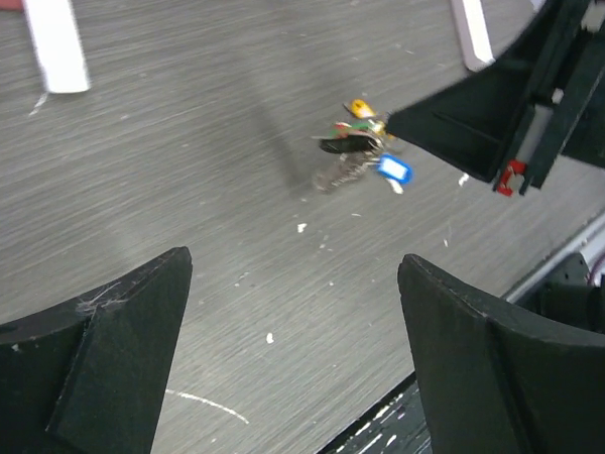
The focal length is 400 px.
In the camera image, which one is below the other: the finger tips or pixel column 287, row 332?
Pixel column 287, row 332
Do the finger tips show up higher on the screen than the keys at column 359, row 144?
No
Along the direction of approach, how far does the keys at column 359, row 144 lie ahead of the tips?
5.2 in
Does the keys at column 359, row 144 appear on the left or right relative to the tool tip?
Right
